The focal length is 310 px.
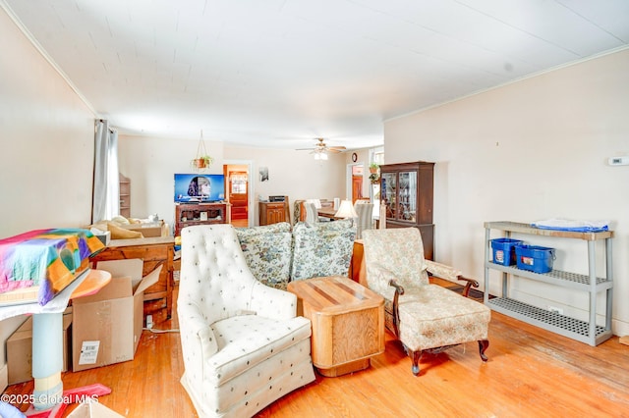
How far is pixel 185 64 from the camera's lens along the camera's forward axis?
2.95 metres

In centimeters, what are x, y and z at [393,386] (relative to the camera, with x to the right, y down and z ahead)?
(53, 118, 205)

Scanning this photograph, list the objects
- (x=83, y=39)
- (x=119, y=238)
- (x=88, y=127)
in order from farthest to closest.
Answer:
(x=88, y=127), (x=119, y=238), (x=83, y=39)

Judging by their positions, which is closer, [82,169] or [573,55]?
[573,55]

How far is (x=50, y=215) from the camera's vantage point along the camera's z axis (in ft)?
9.41

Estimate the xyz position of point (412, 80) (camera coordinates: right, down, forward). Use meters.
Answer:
(1.08, -1.42, 3.41)

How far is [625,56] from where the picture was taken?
2.65 meters

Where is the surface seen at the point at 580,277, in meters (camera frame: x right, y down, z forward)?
(2.44, 0.63, 2.83)

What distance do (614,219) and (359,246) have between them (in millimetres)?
2256

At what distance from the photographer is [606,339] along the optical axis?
2.66 meters

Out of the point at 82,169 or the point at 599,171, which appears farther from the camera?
the point at 82,169

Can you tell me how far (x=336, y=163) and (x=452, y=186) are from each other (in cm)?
556

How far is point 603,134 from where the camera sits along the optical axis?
110 inches

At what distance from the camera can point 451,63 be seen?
2.95 m

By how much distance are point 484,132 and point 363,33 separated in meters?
2.26

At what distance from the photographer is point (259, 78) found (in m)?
3.29

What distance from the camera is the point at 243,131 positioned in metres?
6.29

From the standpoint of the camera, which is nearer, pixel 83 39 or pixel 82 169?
pixel 83 39

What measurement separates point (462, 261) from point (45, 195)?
15.3 feet

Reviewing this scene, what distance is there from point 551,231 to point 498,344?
1162 millimetres

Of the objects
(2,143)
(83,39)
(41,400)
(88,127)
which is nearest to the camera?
(41,400)

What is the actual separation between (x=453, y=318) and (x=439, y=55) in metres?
2.24

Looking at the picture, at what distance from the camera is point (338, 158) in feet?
31.4
